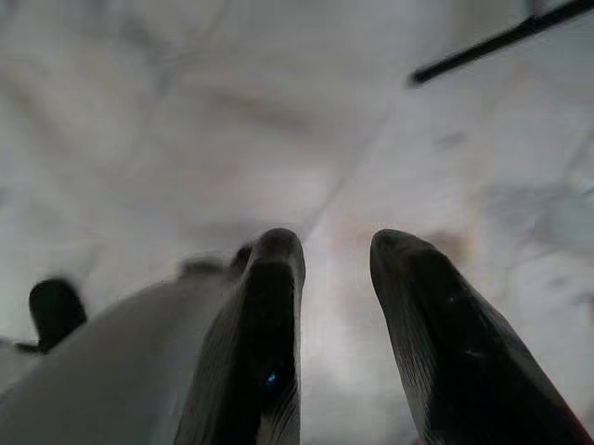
Q: In three-dimensional space, how far apart are the spot at <388, 89> and the spot at <209, 36> in millimetres?
A: about 319 millimeters
Q: is the spot at <408, 387> nearer to camera compared to the spot at <148, 131>
A: yes
Q: From this vantage point, how far off is the spot at <374, 168> in millimetres?
A: about 628 millimeters
